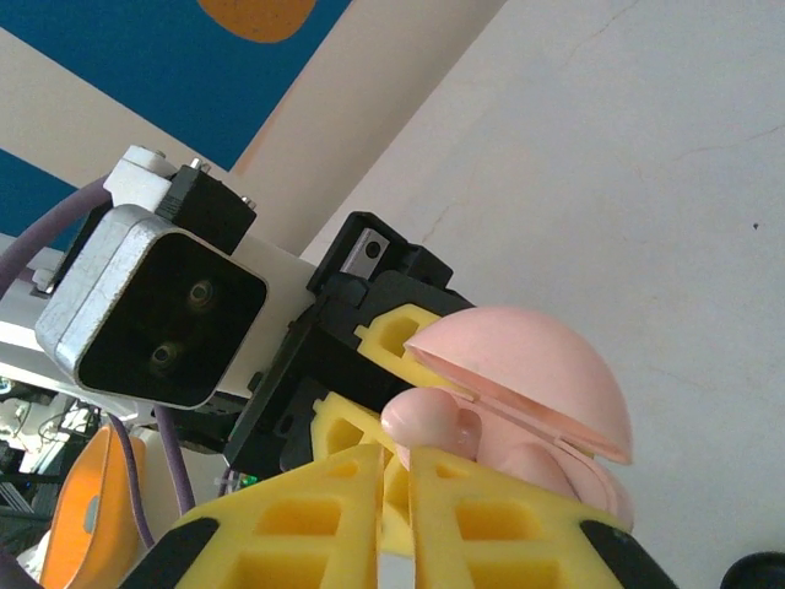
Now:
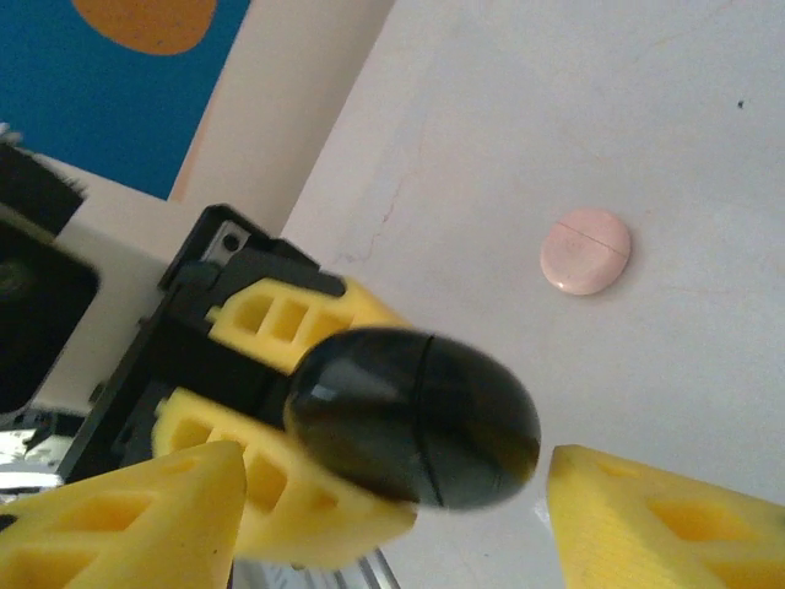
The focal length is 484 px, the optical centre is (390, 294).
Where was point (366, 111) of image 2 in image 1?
[429, 131]
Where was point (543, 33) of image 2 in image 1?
[605, 108]
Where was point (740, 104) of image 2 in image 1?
[755, 226]
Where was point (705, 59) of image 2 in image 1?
[737, 176]
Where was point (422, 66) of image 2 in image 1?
[490, 105]
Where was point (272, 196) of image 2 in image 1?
[325, 187]
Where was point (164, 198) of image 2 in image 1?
[229, 169]
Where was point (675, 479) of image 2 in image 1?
on the gripper
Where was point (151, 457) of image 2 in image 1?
moved
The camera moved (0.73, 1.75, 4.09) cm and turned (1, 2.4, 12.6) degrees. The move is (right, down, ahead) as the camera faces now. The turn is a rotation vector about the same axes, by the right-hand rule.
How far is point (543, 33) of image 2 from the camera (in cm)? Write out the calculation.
Same point in image 1: (605, 108)
Lens distortion: small
Corrected for the turn = (605, 108) rotated by (-1, -2.4, -12.6) degrees = (536, 81)
Disparity in y = 81 - 33 = 48 px
Pixels from centre = 81 - 294 = -213 px
Depth = (focal length · move down - pixels from centre · move ahead) / disparity = (484 · 1.75 - (-213) · 4.09) / 48 = (847 - (-871.17)) / 48 = 1718.17 / 48 = 35.8 cm
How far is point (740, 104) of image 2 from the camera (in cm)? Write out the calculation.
Same point in image 1: (755, 226)
Lens distortion: small
Corrected for the turn = (755, 226) rotated by (-1, -2.4, -12.6) degrees = (701, 163)
Disparity in y = 163 - 104 = 59 px
Pixels from centre = 163 - 294 = -131 px
Depth = (focal length · move down - pixels from centre · move ahead) / disparity = (484 · 1.75 - (-131) · 4.09) / 59 = (847 - (-535.79)) / 59 = 1382.79 / 59 = 23.4 cm
